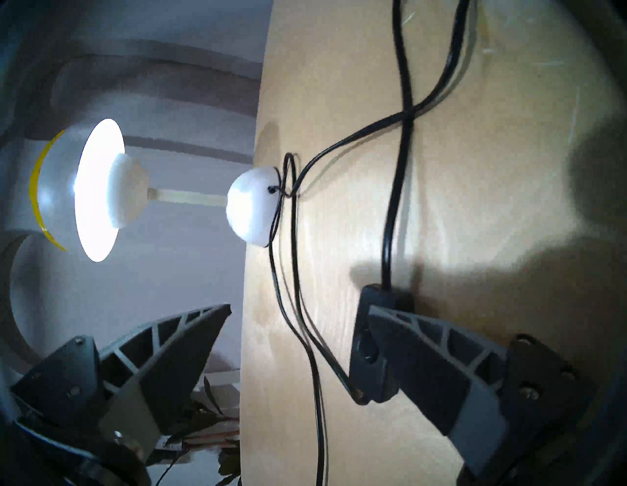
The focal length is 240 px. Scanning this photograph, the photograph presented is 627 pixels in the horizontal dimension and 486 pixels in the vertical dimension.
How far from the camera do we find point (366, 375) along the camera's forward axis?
0.113 m

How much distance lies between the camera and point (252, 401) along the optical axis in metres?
0.370

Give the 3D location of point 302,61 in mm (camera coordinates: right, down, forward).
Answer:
(-9, -226, 275)

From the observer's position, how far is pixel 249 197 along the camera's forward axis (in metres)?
0.304

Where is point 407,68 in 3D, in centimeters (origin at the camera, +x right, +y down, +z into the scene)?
(5.6, -10.0, 12.4)

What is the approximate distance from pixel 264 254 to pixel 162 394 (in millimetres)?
292

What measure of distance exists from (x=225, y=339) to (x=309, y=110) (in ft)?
4.997

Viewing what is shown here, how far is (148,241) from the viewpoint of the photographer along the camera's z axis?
1.275m

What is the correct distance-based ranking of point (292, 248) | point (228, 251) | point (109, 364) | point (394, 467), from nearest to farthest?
point (109, 364) → point (394, 467) → point (292, 248) → point (228, 251)

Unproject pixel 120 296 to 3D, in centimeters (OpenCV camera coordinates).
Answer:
(-108.2, 31.5, 122.4)

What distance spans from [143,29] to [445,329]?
7.221 feet

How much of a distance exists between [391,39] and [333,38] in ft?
0.330

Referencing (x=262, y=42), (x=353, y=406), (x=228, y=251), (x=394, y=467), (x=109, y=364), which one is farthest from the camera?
(x=262, y=42)

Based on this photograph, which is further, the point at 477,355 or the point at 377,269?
the point at 377,269

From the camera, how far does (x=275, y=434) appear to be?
0.891ft

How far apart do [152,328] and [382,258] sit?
102 millimetres

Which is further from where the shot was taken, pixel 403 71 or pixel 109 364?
pixel 403 71

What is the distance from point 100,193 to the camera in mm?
232

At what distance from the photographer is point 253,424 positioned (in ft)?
1.195

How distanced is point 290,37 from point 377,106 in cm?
30.5

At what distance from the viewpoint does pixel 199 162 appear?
1333mm

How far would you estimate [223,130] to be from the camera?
160.3 cm
